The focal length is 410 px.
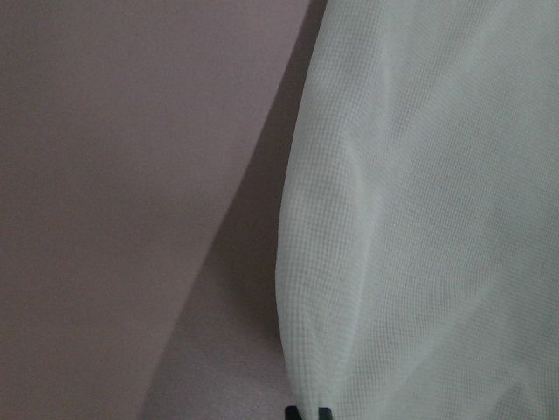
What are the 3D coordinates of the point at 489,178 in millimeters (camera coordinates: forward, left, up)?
(246, -127, 21)

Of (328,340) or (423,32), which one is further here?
(423,32)

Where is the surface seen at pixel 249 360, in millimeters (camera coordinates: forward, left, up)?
(205, 15, -75)

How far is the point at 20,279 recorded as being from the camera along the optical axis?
0.176 metres

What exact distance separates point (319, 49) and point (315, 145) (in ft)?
0.176

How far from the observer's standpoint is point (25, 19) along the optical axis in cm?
17.9

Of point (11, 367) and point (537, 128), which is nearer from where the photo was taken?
point (11, 367)

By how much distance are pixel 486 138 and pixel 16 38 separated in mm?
252

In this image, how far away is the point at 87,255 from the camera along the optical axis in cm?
18.4

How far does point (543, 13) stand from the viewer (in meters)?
0.261

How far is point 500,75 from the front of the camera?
0.250 metres

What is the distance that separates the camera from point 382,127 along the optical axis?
21.3cm

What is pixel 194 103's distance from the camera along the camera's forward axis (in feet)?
0.654

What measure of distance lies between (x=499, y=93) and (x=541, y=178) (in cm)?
6.1

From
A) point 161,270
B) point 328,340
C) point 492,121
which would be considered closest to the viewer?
point 328,340

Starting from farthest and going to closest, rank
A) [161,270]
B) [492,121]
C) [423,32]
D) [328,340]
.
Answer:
1. [492,121]
2. [423,32]
3. [161,270]
4. [328,340]

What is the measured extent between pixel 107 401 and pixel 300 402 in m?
0.096

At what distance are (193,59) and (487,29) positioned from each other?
17.9cm

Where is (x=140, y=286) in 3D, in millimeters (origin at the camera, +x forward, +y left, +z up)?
(191, 66, -35)

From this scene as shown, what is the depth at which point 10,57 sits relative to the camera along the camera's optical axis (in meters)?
0.177

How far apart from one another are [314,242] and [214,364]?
8.1cm

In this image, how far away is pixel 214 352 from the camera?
200 millimetres

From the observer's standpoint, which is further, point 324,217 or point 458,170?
point 458,170
